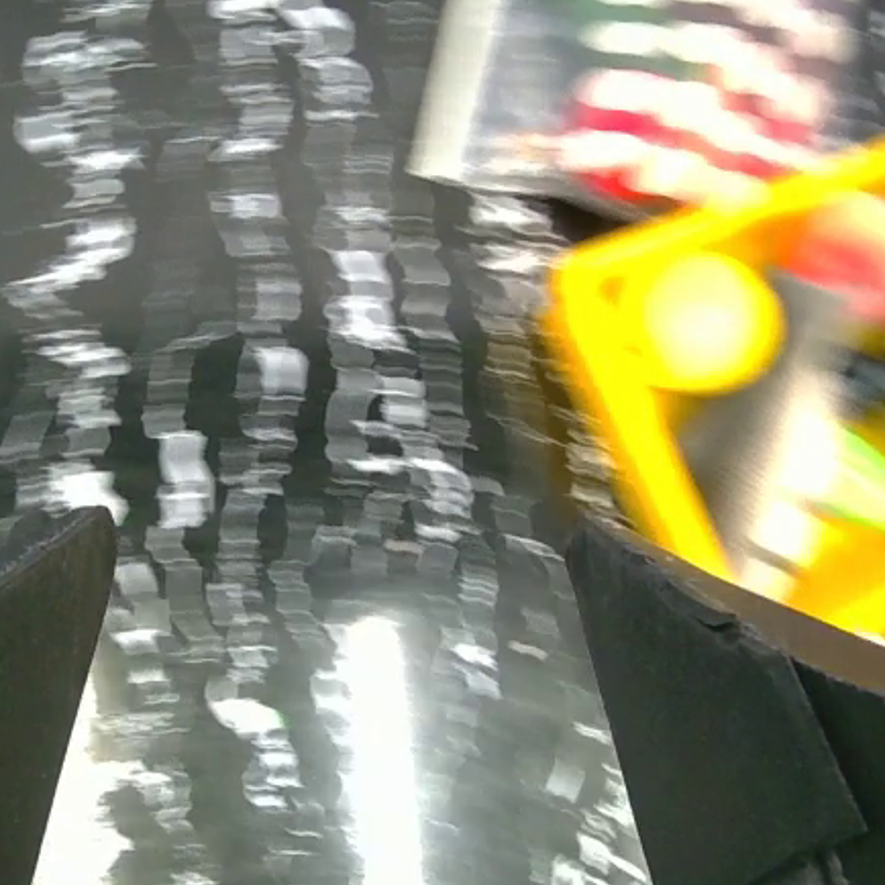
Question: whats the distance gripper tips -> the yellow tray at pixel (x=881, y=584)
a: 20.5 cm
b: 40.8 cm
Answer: b

